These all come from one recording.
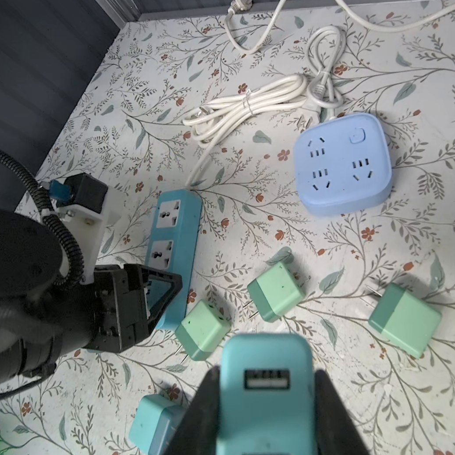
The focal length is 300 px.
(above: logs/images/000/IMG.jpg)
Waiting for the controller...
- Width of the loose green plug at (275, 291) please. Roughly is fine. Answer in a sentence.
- The loose green plug at (275, 291) is approximately 0.05 metres in width.
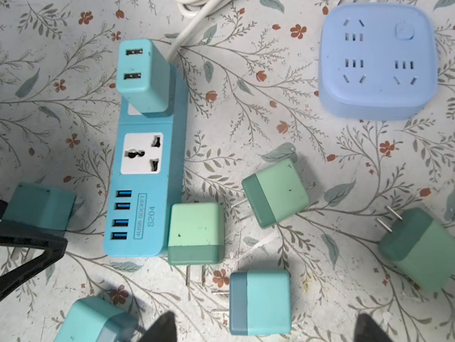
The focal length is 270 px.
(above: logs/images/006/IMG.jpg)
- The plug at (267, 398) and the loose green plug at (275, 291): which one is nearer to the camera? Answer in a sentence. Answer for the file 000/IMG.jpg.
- In the depth comparison of the plug at (267, 398) and the loose green plug at (275, 291), the closer one is the plug.
